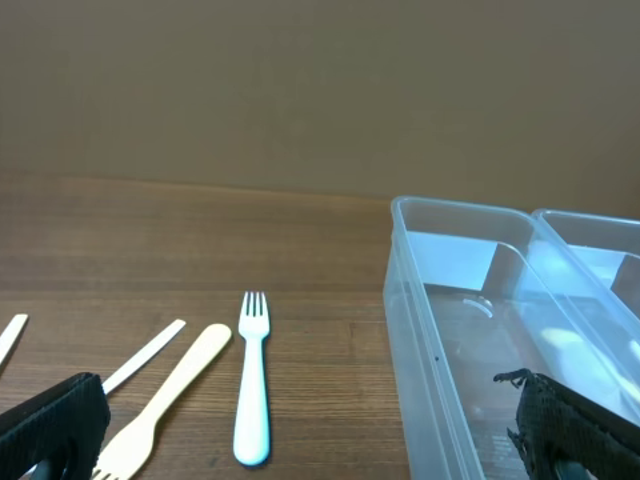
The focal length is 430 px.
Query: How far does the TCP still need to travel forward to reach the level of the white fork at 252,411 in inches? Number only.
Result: 5
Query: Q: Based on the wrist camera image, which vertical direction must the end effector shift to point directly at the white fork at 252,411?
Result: down
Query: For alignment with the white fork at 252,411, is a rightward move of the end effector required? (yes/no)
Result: No
